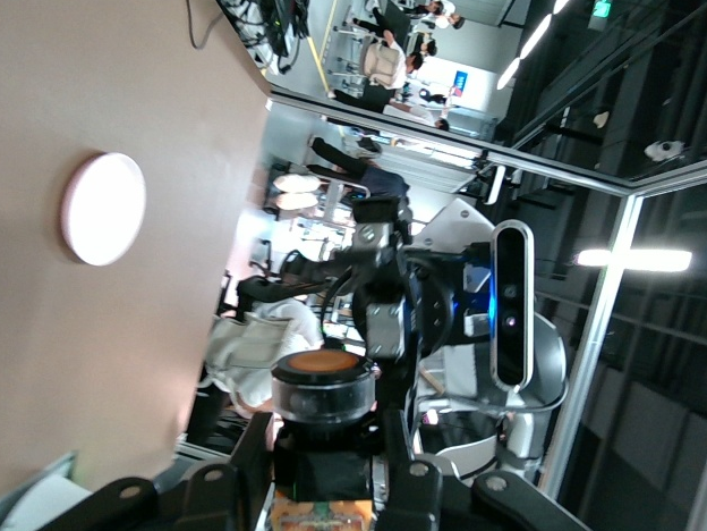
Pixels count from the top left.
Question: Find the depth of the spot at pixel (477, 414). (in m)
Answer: 0.349 metres

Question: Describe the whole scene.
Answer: The view is turned sideways and shows an indoor workspace with robot equipment in the foreground, including dark mechanical parts and a camera-like device with a shiny black front. Behind it are several people, some of them seated, along with chairs and metal framing. Bright strip lights hang from a dark ceiling on the right, and a plain beige surface fills the left.

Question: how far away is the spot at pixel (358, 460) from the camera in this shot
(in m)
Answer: 0.149 metres

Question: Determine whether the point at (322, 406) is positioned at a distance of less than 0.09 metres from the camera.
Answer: No

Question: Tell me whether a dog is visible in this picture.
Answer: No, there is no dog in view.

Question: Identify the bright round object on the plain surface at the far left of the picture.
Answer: It is a round white light, or something that looks like one.

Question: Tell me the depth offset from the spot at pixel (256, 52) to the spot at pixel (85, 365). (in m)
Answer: -0.375 metres

